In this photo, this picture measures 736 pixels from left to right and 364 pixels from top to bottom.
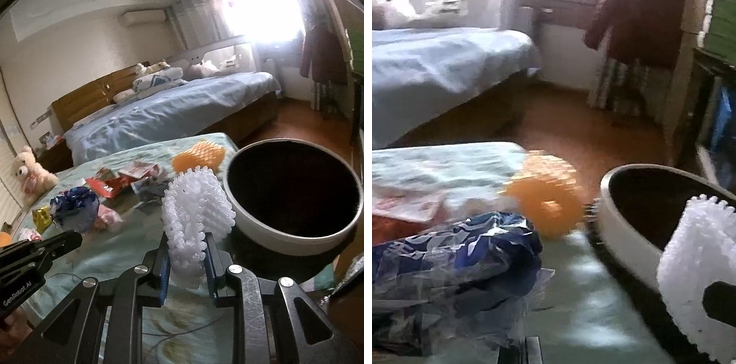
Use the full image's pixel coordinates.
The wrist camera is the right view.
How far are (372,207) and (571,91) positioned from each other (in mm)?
2601

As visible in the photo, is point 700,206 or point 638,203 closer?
point 700,206

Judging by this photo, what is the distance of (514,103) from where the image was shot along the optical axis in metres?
1.806

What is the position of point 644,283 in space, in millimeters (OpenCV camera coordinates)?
(71, 76, 260)

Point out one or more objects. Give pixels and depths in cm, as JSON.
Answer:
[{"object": "bin", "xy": [623, 226], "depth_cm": 27.4}, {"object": "bedspread", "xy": [589, 318], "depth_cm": 23.0}, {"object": "blue crinkled wrapper", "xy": [418, 295], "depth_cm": 10.0}]

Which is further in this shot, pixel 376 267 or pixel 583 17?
pixel 583 17

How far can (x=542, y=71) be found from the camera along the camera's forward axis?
8.874ft

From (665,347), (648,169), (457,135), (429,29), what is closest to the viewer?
(665,347)

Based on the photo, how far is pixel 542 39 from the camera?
2.601 m

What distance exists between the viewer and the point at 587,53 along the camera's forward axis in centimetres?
256.8

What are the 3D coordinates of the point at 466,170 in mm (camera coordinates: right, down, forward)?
(-97, -15, 386)

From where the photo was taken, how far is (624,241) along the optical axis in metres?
0.271

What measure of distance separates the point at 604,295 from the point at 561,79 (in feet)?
8.578

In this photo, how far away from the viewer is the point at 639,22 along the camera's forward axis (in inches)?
76.99

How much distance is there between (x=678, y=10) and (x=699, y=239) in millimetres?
2142

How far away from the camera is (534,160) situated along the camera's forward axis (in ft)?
1.024

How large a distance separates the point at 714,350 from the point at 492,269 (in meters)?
0.131

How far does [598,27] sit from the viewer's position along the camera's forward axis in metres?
2.018
